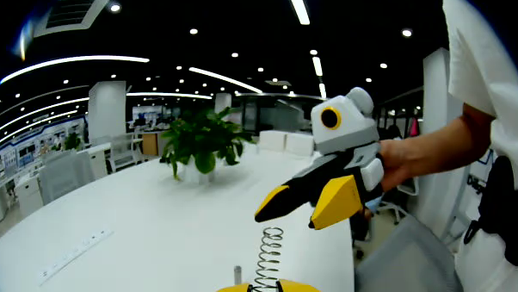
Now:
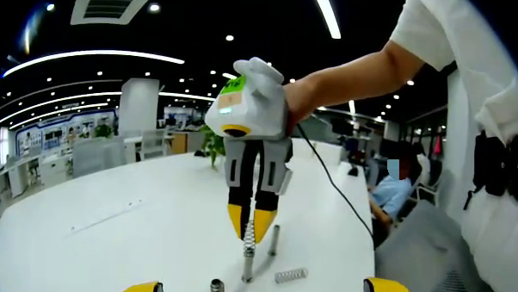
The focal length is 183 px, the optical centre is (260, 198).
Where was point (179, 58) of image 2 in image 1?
[144, 56]
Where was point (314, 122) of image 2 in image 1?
[285, 109]
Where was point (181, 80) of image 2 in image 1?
[148, 78]
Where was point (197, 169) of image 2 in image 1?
[161, 180]
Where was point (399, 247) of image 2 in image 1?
[381, 269]
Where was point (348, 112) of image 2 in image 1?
[320, 97]
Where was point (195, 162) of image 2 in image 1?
[160, 171]
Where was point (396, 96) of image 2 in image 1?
[368, 79]
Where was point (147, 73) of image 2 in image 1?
[113, 75]
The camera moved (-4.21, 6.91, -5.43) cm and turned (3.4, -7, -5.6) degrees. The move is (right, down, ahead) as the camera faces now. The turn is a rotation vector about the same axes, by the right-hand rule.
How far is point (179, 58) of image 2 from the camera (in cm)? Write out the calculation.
In image 1: (144, 56)
Lens distortion: too large to triangulate
Depth by eye ≈ 314.8 cm
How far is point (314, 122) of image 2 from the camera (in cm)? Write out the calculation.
In image 1: (285, 109)
Lens distortion: too large to triangulate
Depth by eye ≈ 536.3 cm
